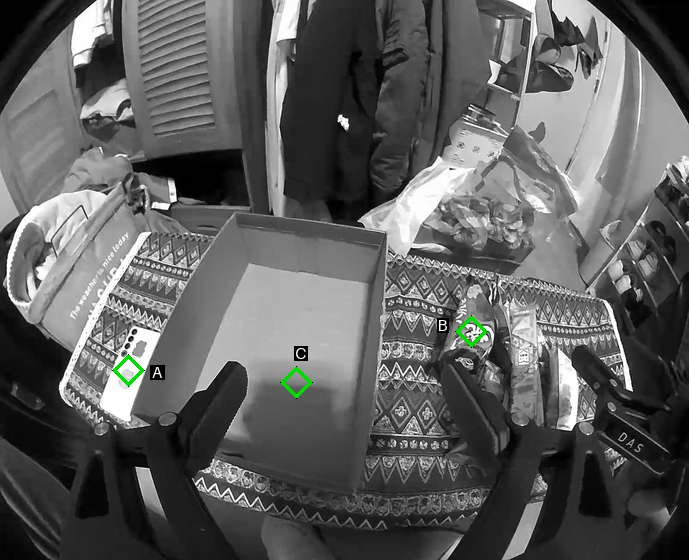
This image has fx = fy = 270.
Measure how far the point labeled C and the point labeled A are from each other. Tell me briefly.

Straight line: 27.4 cm.

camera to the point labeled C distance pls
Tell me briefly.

Roughly 32.2 cm.

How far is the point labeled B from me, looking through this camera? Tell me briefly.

29.9 cm, roughly.

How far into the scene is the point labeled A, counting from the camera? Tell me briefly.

Around 29.6 cm.

